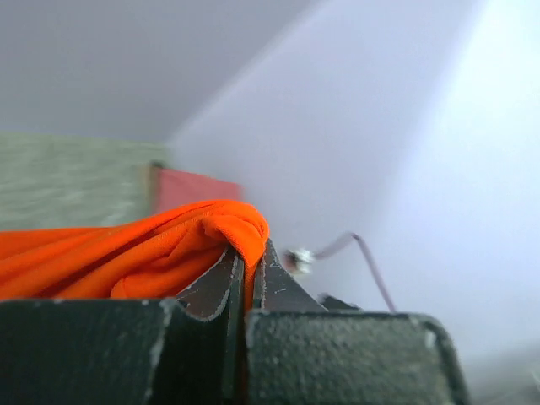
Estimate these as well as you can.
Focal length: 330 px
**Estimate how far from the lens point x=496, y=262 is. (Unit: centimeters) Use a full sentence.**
Point x=496, y=262 has a depth from the camera of 72.4 centimeters.

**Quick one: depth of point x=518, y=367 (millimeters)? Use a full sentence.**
The depth of point x=518, y=367 is 728 millimeters.

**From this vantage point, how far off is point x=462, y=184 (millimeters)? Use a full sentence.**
Seen from the camera, point x=462, y=184 lies at a depth of 736 millimeters.

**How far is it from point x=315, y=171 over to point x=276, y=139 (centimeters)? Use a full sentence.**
Between point x=315, y=171 and point x=276, y=139, the distance is 14.2 centimeters.

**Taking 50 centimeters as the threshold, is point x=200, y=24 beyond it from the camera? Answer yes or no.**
yes

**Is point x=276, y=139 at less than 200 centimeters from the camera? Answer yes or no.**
yes

